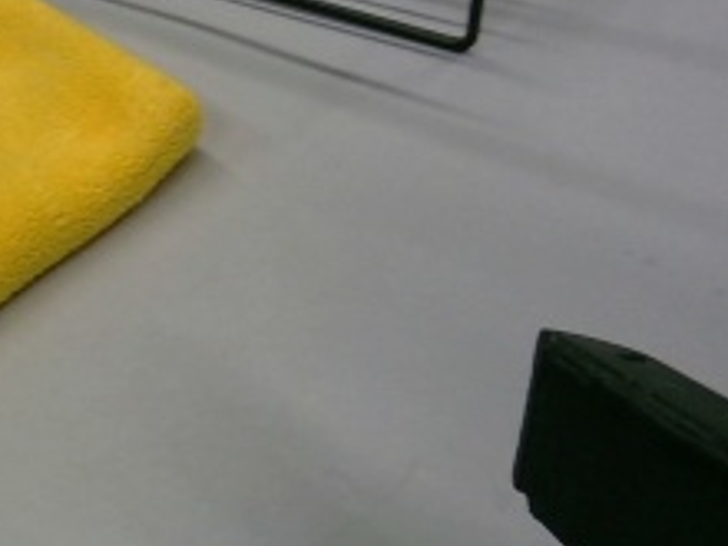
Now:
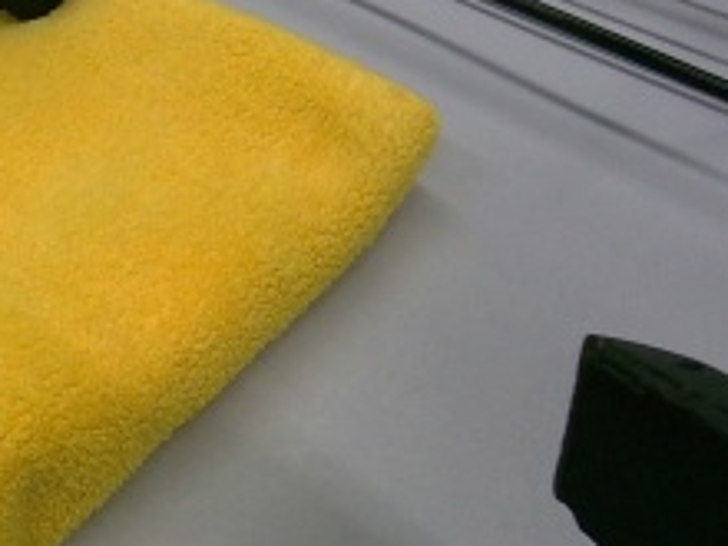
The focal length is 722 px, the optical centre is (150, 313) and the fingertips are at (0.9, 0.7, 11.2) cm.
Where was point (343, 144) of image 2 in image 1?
[117, 121]
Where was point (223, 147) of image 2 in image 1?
[34, 126]
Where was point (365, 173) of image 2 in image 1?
[129, 142]
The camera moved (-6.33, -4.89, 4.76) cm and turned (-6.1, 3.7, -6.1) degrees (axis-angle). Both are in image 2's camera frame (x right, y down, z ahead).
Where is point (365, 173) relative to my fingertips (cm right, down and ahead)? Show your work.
Match in image 1: (129, 142)
Lens distortion: small
Corrected for the turn = (129, 142) rotated by (6.1, -3.7, 6.1) degrees = (104, 54)
Parallax in x = 104 - 365 = -261 px
Pixels from centre = 104 - 150 = -46 px
Depth = (focal length × move right - pixels from centre × move ahead) / parallax = (722 × (-6.33) - (-46) × 4.76) / (-261) = (-4570.26 - (-218.96)) / (-261) = -4351.3 / (-261) = 16.7 cm
Right of the camera = (x - centre x) × depth / focal length = (365 - 150) × 16.7 / 722 = 5.0 cm
Down from the camera = (y - centre y) × depth / focal length = (173 - 313) × 16.7 / 722 = -3.2 cm
Offset = (right, down, depth) - fingertips = (5.0, -3.2, 16.7) - (0.9, 0.7, 11.2) = (4.1, -3.9, 5.5) cm
Between the fingers? no
